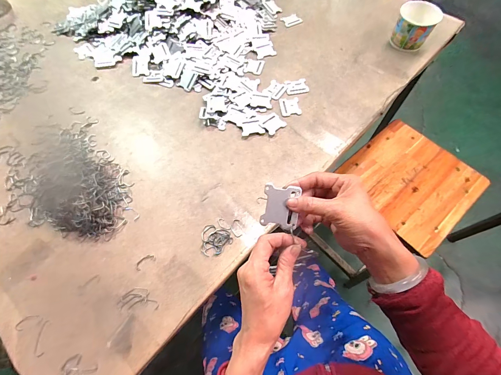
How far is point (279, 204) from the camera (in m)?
0.304
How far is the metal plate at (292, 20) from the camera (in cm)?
73.0
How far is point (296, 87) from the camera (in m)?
0.619
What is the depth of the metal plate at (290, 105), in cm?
58.9
